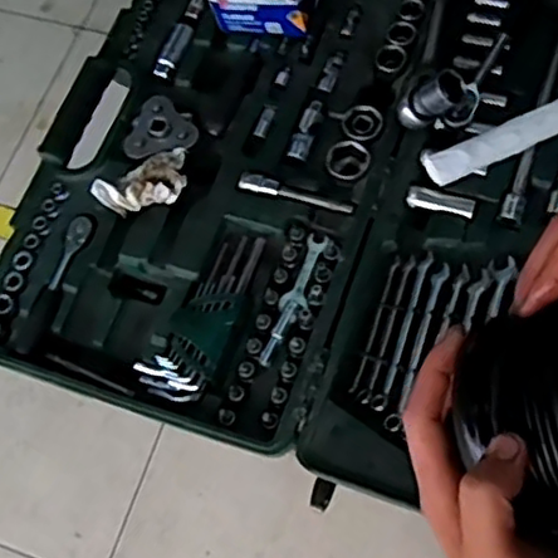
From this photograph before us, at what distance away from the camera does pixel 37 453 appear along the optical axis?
1544 mm

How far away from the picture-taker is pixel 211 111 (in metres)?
0.799

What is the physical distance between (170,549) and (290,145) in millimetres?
996

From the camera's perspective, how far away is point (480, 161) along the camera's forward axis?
0.713 m

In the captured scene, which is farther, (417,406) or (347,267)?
(347,267)

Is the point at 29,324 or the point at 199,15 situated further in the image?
the point at 199,15

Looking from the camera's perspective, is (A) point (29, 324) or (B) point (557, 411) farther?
(A) point (29, 324)

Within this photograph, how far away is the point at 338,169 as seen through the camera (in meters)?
0.761

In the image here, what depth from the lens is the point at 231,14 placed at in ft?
2.609

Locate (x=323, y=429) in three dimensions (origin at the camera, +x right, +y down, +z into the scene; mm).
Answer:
(38, 127, 649)

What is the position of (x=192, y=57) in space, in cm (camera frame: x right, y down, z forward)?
(-9.3, -23.9, 82.7)

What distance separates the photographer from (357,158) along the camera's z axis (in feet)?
2.472

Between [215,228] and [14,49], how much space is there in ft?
4.969

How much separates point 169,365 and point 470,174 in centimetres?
33.3

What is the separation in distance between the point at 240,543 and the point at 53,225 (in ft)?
3.029

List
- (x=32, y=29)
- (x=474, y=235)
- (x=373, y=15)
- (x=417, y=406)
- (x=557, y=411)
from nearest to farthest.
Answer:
(x=417, y=406) < (x=557, y=411) < (x=474, y=235) < (x=373, y=15) < (x=32, y=29)

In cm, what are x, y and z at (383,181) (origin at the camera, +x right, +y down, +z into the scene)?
(10.0, -9.3, 73.3)

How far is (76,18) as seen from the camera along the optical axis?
196.6 cm

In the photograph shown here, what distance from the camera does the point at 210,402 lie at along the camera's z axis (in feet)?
2.217

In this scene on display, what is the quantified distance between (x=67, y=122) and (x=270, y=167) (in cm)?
21.4

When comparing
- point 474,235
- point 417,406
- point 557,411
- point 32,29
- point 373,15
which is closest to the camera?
point 417,406

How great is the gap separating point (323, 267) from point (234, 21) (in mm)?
287

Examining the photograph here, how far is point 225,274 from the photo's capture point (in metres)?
0.718
